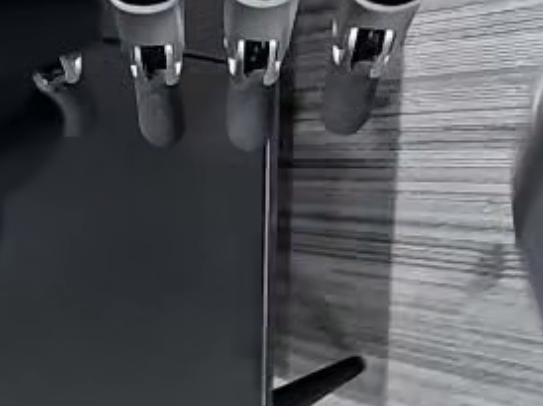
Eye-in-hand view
Operator: For this image, determine the depth of the point at (476, 139).
A. 205 cm B. 97 cm C. 141 cm D. 67 cm
Robot: D. 67 cm
Operator: Tell me the distance from the viewpoint to the point at (6, 44). In cm, please. Roughly is fine.
Robot: 7 cm.
Operator: Measure the straight-line distance from the point at (250, 189) to the point at (460, 62).
A. 30 cm B. 14 cm C. 6 cm
Robot: A. 30 cm
Operator: What's the spatial distance between the point at (141, 369) and the point at (421, 64)?
A. 31 cm B. 45 cm C. 22 cm
Robot: B. 45 cm
